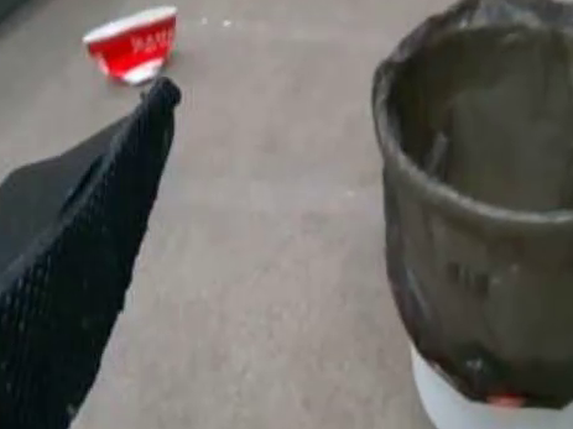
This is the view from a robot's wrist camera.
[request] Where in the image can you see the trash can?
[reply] x=524, y=224
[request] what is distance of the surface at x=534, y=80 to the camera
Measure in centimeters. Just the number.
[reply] 57.5
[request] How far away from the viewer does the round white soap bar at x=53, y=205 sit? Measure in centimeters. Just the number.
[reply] Not in the image
